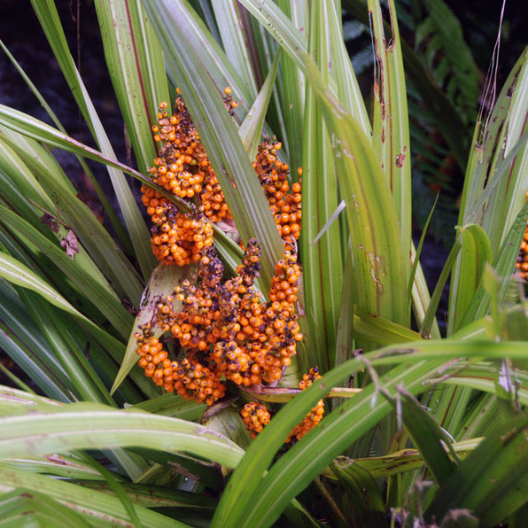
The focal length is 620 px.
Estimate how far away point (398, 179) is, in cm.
51.4
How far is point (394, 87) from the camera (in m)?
0.51
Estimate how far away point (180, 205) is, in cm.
43.8
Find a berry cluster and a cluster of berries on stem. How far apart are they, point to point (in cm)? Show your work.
Berry cluster: pixel (206, 189), depth ~ 45.1 cm
Cluster of berries on stem: pixel (217, 301), depth ~ 42.3 cm
Gap across the image ~ 8.0 cm
Depth gap = 45.1 - 42.3 = 2.8 cm
Straight-line distance = sqrt(gap across the image**2 + depth gap**2) = sqrt(8.0**2 + 2.8**2) = 8.5 cm
